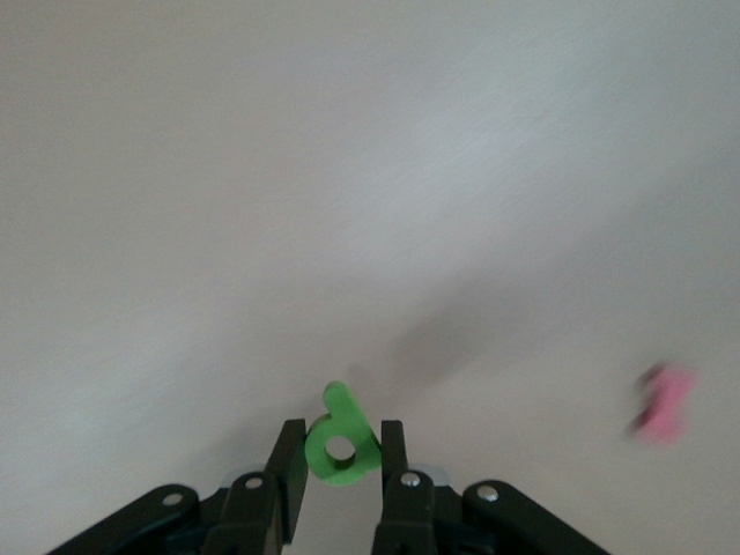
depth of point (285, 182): 24.4 centimeters.
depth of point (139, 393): 26.0 centimeters.
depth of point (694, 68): 22.0 centimeters.
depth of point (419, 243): 24.1 centimeters.
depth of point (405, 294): 24.2 centimeters.
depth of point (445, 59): 23.4 centimeters.
